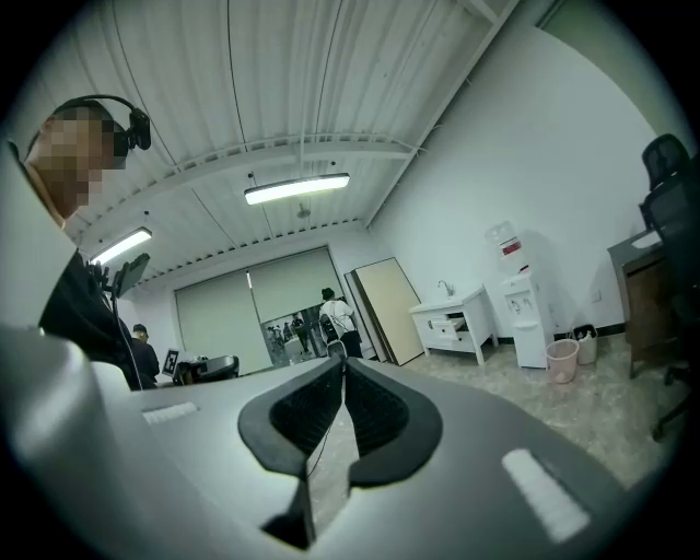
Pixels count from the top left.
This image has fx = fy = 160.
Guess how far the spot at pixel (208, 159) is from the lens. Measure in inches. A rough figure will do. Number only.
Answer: 44
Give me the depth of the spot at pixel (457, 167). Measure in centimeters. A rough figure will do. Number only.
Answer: 146
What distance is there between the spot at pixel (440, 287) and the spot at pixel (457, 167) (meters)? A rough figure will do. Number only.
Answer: 1.63
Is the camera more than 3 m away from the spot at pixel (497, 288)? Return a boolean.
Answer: False
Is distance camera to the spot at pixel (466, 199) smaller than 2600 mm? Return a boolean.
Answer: True
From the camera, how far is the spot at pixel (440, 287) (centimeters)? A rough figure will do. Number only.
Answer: 231
